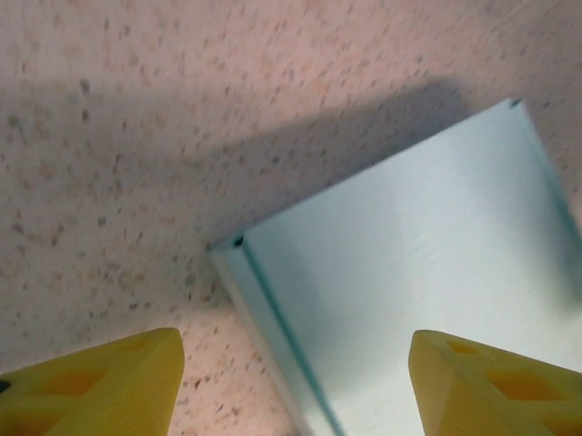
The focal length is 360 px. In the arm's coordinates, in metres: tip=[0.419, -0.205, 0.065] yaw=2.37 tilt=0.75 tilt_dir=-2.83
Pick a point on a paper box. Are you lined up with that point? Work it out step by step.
Paper box: pixel (409, 272)
Spot straight below the gripper: (274, 338)
Gap right in the picture ~ 0.052 m
Gap up in the picture ~ 0.020 m
Picture right, in the arm's axes = (cos(yaw), sin(yaw)) = (cos(2.37), sin(2.37)) = (-0.717, 0.697)
Picture up, in the arm's axes = (-sin(yaw), cos(yaw)) = (-0.697, -0.717)
Move = gap right * picture right + gap up * picture up = 0.052 * (-0.717, 0.697) + 0.020 * (-0.697, -0.717) = (-0.051, 0.022) m
Target = tip + move = (0.419, -0.205) + (-0.051, 0.022) = (0.368, -0.183) m
Distance to move = sqrt((-0.051)**2 + 0.022**2) = 0.056 m
Lined up (within 0.02 m)? 0.056 >= 0.02, so no
